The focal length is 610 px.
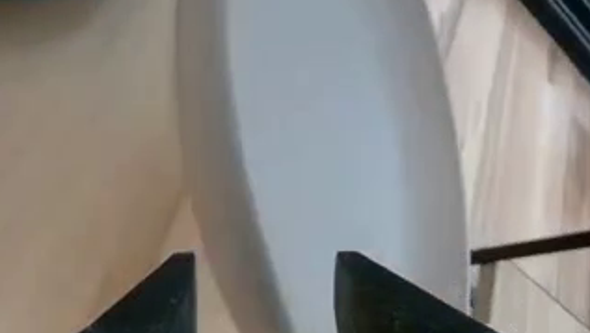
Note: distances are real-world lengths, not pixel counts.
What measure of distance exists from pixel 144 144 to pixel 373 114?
0.109 m

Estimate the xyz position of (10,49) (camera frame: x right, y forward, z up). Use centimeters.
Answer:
(-12.3, 24.7, 5.1)

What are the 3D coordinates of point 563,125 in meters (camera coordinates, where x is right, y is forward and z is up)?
(0.240, 0.580, 0.037)

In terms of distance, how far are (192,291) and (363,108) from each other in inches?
6.14

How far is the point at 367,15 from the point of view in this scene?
244mm

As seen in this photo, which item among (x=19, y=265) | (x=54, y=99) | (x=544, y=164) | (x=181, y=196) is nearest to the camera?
(x=19, y=265)

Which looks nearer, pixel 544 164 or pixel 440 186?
pixel 440 186

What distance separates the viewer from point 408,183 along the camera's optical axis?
0.250 meters

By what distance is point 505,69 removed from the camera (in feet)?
1.757

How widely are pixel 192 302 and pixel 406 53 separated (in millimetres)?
192

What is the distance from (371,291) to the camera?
0.090 metres

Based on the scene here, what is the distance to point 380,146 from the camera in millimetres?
244

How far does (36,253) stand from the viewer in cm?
23.5

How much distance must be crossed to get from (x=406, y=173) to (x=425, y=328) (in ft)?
0.578

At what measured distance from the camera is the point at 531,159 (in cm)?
52.6

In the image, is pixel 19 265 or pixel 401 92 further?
pixel 401 92

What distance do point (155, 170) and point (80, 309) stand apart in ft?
0.244

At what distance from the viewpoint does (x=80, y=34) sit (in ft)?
0.893

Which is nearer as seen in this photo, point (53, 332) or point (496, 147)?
point (53, 332)

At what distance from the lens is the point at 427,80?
0.865 feet

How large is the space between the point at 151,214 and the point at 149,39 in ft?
0.294

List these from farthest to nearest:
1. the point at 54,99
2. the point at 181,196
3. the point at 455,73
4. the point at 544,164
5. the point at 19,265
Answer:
the point at 544,164 → the point at 455,73 → the point at 181,196 → the point at 54,99 → the point at 19,265

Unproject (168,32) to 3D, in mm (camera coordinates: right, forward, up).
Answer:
(-66, 307, 69)
